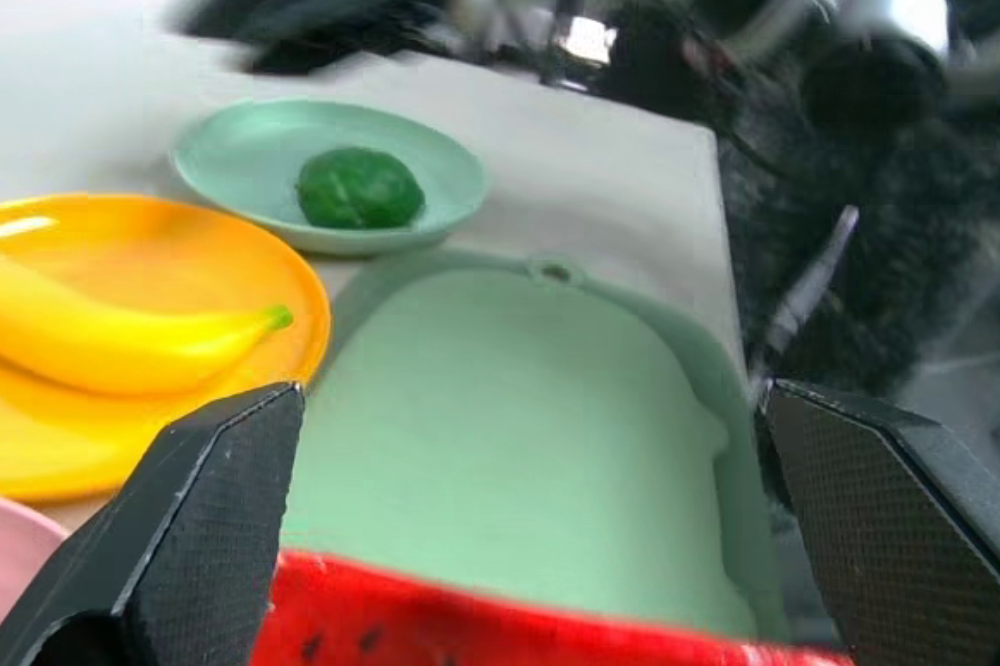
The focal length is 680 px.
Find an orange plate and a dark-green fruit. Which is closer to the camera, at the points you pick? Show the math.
Orange plate: pixel (19, 436), depth ≈ 25.1 cm
Dark-green fruit: pixel (348, 186), depth ≈ 38.5 cm
Comparison: 25.1 < 38.5
Closer: orange plate
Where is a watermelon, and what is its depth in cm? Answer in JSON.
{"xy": [372, 661], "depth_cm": 14.8}
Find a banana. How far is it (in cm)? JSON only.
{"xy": [78, 341], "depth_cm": 27.1}
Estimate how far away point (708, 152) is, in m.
0.741
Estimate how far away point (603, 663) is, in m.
0.142
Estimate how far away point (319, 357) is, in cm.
29.6
